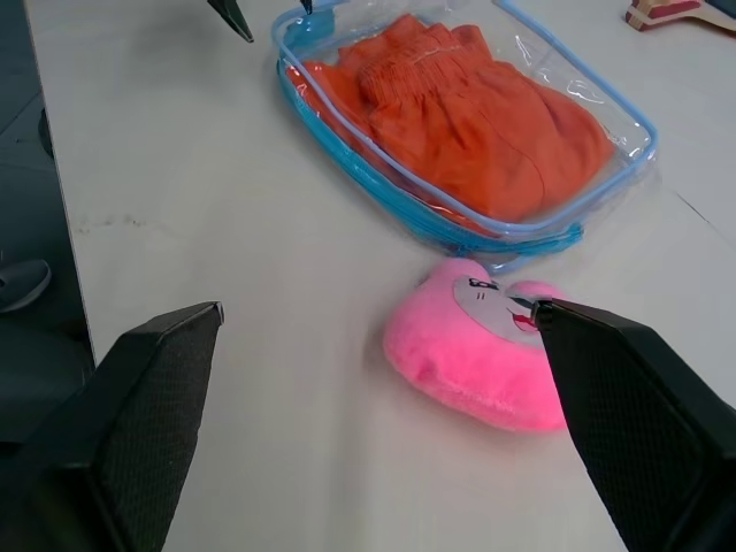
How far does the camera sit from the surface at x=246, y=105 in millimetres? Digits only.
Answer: 325
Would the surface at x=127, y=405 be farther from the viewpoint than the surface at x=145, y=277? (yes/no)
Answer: No.
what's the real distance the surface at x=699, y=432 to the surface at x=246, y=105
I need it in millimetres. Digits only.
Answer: 329
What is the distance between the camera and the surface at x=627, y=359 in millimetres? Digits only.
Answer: 69
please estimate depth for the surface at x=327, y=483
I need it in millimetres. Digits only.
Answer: 201
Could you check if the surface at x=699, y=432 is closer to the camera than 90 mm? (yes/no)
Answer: Yes.
